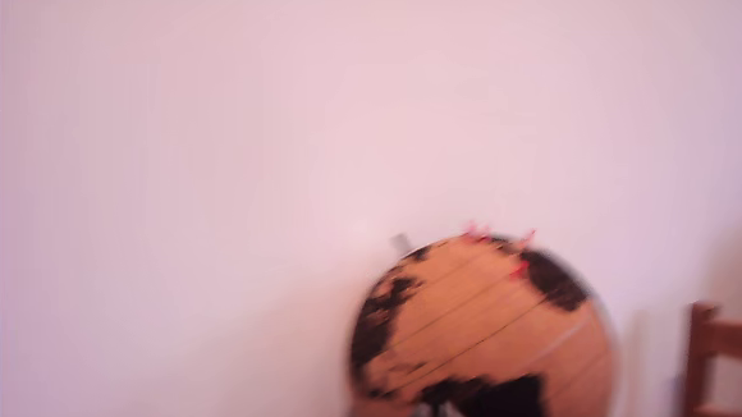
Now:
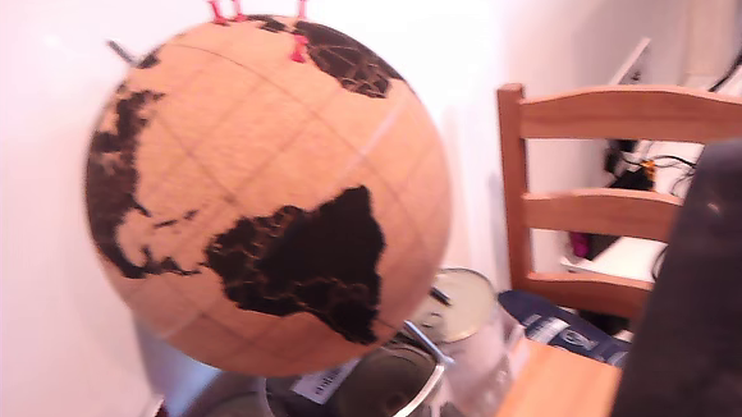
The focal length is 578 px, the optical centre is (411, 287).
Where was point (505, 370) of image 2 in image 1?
out of view
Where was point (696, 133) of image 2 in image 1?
out of view
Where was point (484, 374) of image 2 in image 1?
out of view
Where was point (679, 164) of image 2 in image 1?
out of view
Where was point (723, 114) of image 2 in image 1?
out of view
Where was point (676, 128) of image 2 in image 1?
out of view
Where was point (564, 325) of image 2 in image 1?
out of view
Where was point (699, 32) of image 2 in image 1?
out of view
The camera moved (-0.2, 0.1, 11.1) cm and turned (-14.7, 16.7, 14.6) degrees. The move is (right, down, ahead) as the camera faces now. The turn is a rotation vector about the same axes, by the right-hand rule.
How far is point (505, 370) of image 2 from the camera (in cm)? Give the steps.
Same point in image 1: out of view, so can't triangulate
Depth by eye ≈ 56.0 cm
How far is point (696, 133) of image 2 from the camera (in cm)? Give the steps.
Same point in image 1: out of view, so can't triangulate
Depth by eye ≈ 62.1 cm
